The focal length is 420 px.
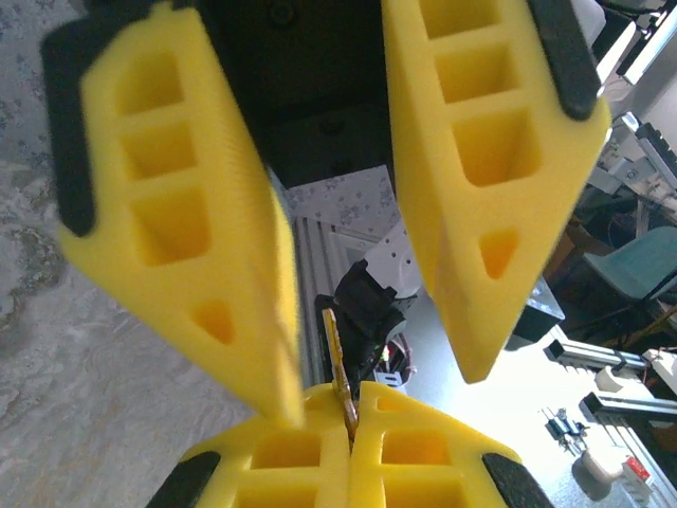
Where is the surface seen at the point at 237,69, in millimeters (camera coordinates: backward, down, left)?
(-94, -42, 24)

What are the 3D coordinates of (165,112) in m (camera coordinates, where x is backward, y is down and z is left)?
(-0.061, -0.021, 0.026)

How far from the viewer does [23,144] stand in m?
0.639

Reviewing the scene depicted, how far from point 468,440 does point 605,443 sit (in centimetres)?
76.9

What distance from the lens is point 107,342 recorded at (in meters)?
0.440

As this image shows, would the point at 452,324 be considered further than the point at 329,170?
No

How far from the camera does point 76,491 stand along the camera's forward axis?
33.3cm

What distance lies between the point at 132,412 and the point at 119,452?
0.040m

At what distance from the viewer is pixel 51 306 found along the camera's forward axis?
444 mm

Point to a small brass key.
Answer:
[336,356]

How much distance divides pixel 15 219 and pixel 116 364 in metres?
0.251

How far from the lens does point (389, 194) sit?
79.7 centimetres

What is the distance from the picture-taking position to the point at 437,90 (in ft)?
0.192

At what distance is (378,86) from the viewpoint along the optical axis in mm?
105

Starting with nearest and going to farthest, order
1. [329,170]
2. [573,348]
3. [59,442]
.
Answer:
[329,170] < [59,442] < [573,348]

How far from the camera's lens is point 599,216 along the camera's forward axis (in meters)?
3.385

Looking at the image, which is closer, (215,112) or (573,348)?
(215,112)

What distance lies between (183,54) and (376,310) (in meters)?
0.425
